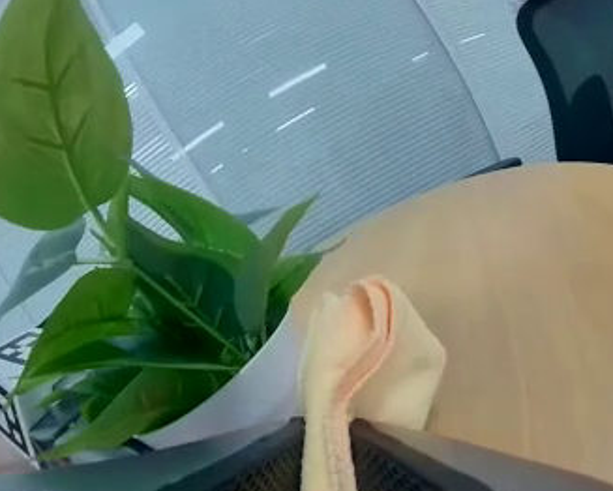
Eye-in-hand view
Give the depth of the spot at pixel 147,473 relative to the camera. [inches] Don't use digits.
Two inches.
How far does the spot at pixel 458,392 sit from the spot at pixel 267,34, in inches? Don't use digits.
Forty-eight inches.
What's the distance from my viewpoint to the spot at pixel 349,463, in inches? Don't use digits.
Three inches.
Quick one: the spot at pixel 267,34 nearer the lens than the spot at pixel 458,392? Return a boolean.
False
What's the length of the vector from the spot at pixel 156,38 to the spot at pixel 147,473, in inches? Don't use digits.
Fifty-three inches.
